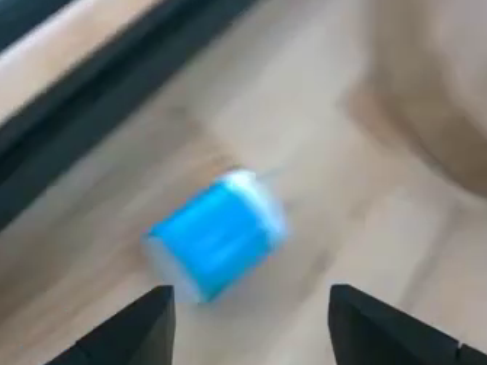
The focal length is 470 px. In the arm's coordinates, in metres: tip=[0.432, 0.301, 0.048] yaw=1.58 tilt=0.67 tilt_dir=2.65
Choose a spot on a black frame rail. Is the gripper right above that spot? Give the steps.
Black frame rail: at (21, 127)
Where the gripper would land: (210, 307)
Offset right in the picture ≈ -0.057 m
Offset up in the picture ≈ 0.049 m
Picture right, in the arm's axes = (cos(yaw), sin(yaw)) = (cos(1.58), sin(1.58)) = (-0.009, 1.000)
Picture up, in the arm's axes = (-sin(yaw), cos(yaw)) = (-1.000, -0.009)
Move = offset right * picture right + offset up * picture up = -0.057 * (-0.009, 1.000) + 0.049 * (-1.000, -0.009) = (-0.048, -0.057) m
Goal = tip + move = (0.432, 0.301) + (-0.048, -0.057) = (0.384, 0.244) m
Distance to move = sqrt((-0.048)^2 + (-0.057)^2) = 0.075 m
Lined up (within 0.02 m)? 0.075 >= 0.02, so no
